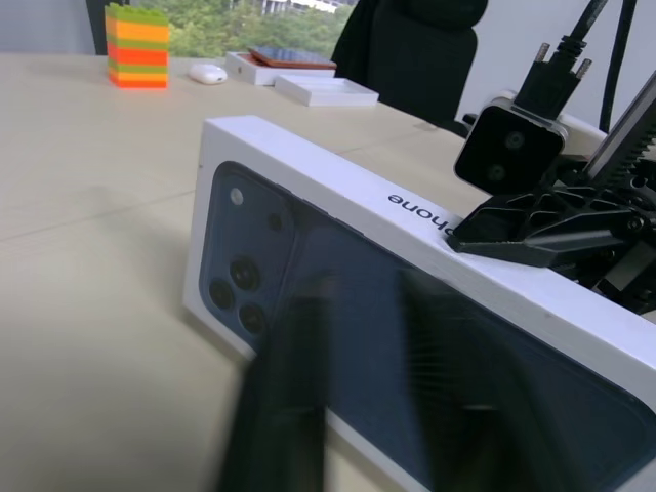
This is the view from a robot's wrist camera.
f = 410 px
What's the distance from my viewpoint to pixel (x=511, y=216)? Answer: 12.9 centimeters
What's the distance from my viewpoint to pixel (x=647, y=231)? Answer: 12.9 centimeters
What's the distance from my viewpoint to pixel (x=650, y=234)? Answer: 12.9 centimeters
What's the distance from my viewpoint to pixel (x=299, y=262)? Answer: 15.0 centimeters
